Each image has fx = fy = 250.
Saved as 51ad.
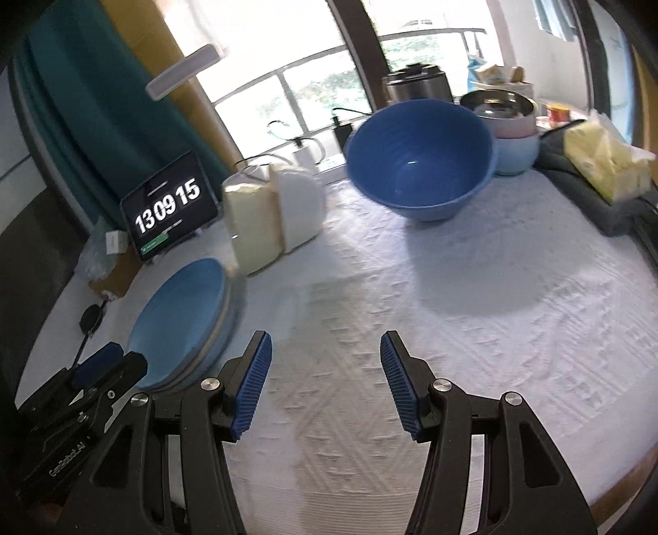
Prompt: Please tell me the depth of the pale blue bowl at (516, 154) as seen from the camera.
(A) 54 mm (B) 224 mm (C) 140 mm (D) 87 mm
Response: (B)

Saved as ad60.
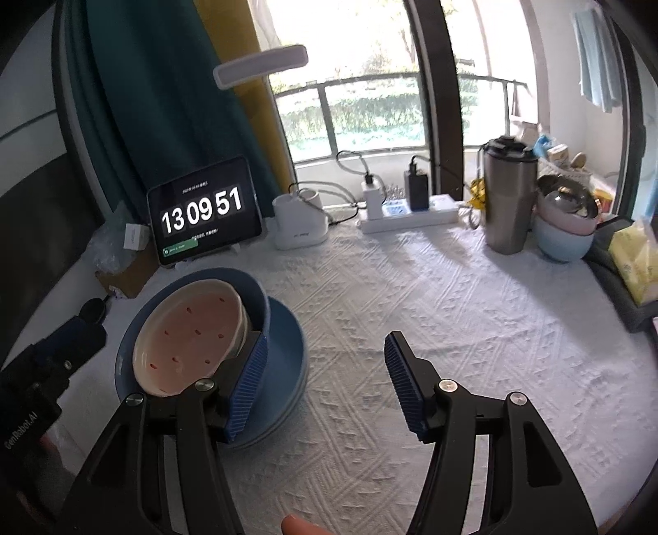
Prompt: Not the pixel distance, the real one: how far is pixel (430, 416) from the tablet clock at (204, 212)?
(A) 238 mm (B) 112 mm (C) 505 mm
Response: (C)

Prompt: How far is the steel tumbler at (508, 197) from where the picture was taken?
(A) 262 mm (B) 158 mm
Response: (A)

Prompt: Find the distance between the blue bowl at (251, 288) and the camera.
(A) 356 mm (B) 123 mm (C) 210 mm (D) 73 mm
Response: (C)

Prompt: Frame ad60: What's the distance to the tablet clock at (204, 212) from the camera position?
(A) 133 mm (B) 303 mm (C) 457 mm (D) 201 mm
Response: (C)

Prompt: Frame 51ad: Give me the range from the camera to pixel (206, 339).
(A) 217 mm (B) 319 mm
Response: (A)

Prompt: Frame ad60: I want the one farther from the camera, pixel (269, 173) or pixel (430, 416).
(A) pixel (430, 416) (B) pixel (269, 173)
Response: (B)

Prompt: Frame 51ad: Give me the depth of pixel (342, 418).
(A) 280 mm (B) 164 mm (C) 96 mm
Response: (B)

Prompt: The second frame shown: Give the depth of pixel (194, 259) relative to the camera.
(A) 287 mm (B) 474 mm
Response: (B)

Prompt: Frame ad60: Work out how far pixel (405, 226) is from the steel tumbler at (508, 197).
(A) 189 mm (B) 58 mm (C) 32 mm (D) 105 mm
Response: (A)

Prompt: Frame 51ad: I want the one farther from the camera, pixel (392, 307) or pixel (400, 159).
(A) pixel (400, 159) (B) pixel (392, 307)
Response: (A)

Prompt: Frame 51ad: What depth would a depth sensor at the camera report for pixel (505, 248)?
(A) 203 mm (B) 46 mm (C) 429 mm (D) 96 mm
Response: (A)

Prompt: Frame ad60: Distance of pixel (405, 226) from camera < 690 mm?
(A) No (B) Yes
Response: (B)

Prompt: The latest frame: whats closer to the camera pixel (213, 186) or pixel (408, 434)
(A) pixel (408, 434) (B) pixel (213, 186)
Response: (A)

